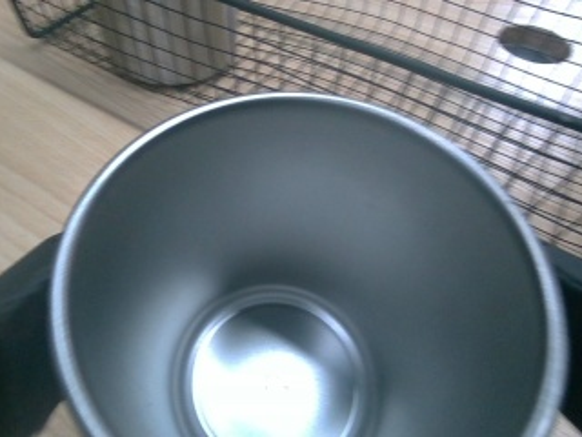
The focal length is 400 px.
Is it the cup seen at (306, 272) or point (561, 44) that's closer to the camera? Use a full sentence. Of the cup seen at (306, 272) and point (561, 44), the one in front from the camera's view is the cup seen at (306, 272).
Is it point (426, 334) or point (324, 314) that's closer to the camera? Use a full sentence. Of point (426, 334) and point (324, 314), the one in front from the camera's view is point (426, 334).
Is it point (502, 223) or point (137, 22) that's closer to the camera? Use a full sentence. Of point (502, 223) and point (137, 22), the one in front from the camera's view is point (502, 223).
